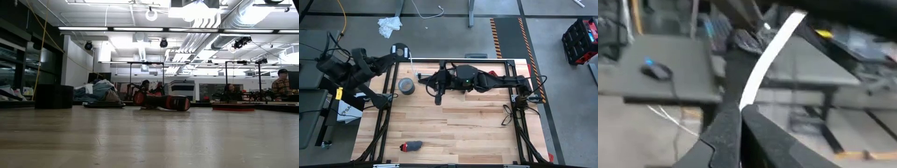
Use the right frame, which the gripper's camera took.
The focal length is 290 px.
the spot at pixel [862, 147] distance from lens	2.45 m
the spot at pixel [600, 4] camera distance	2.92 m
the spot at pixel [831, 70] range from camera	0.99 m
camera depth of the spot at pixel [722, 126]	0.08 m
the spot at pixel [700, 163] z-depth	0.06 m
